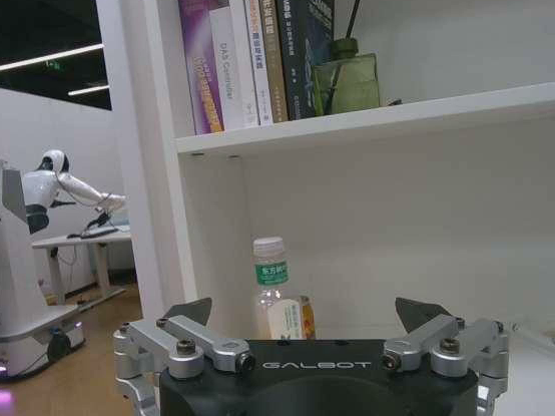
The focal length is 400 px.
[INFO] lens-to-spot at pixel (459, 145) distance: 63 centimeters
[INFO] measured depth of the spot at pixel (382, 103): 66 centimeters
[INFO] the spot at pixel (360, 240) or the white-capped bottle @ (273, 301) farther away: The spot at pixel (360, 240)
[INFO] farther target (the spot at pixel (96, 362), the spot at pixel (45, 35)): The spot at pixel (45, 35)
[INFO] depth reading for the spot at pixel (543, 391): 45 centimeters
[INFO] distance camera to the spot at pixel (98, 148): 477 centimeters
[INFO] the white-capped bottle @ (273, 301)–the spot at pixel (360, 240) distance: 25 centimeters
